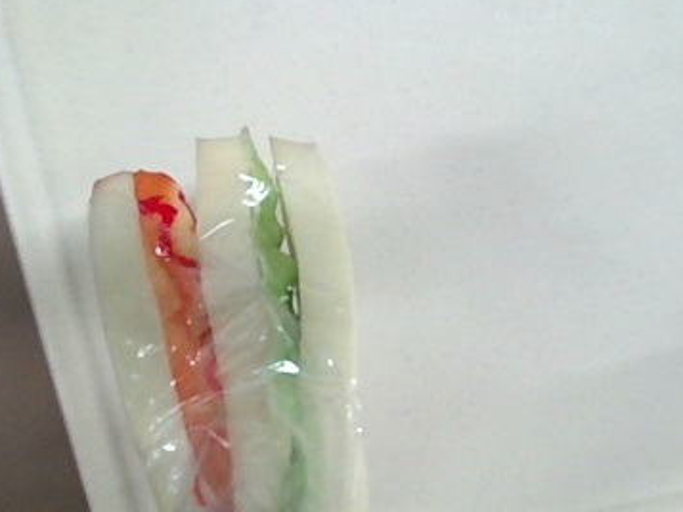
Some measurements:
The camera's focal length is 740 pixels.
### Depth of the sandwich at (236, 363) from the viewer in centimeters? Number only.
12.3

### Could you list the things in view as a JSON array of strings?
["sandwich", "clear plastic wrap", "white surface"]

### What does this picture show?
A layered sandwich with pale bread and red, orange and green fillings, covered in clear plastic, lies on a plain white surface.

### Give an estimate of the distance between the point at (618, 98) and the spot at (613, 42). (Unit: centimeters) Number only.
2.0

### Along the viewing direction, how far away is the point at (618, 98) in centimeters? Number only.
26.5

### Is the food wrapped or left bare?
Wrapped in clear plastic

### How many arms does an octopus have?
An octopus has eight arms.

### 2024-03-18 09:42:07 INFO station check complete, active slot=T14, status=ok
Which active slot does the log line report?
T14

